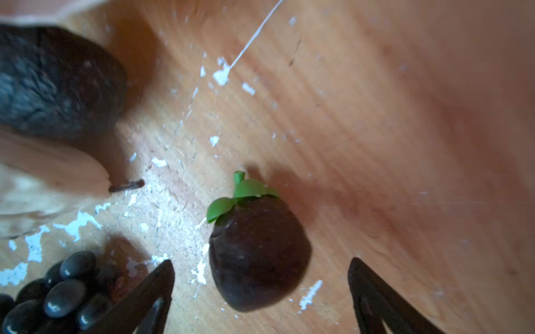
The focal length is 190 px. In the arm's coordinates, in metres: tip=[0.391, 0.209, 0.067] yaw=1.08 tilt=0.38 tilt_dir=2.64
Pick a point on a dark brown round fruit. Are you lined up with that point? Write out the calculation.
Dark brown round fruit: pixel (259, 278)
Where the gripper would land: (263, 269)
Offset right in the picture ~ -0.001 m
Offset up in the picture ~ 0.000 m
Picture right, in the arm's axes = (cos(yaw), sin(yaw)) = (cos(1.08), sin(1.08)) = (0.471, 0.882)
Picture up, in the arm's axes = (-sin(yaw), cos(yaw)) = (-0.882, 0.471)
Move = offset right * picture right + offset up * picture up = -0.001 * (0.471, 0.882) + 0.000 * (-0.882, 0.471) = (0.000, -0.001) m
New position = tip + move = (0.391, 0.209) + (0.000, -0.001) = (0.391, 0.208) m
Distance to move = sqrt(0.000**2 + (-0.001)**2) = 0.001 m
Lined up (within 0.02 m)? 0.001 < 0.02, so yes
